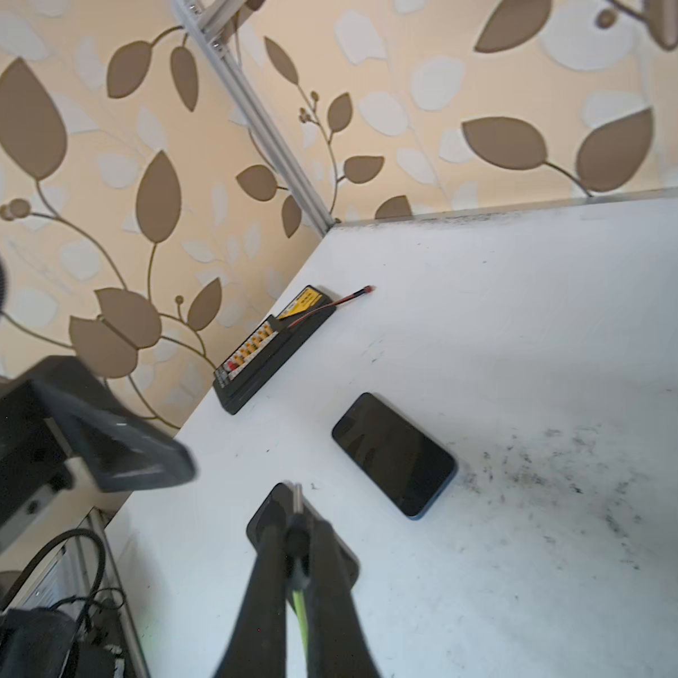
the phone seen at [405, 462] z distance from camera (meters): 0.397
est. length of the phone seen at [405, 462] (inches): 5.7
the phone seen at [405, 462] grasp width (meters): 0.070
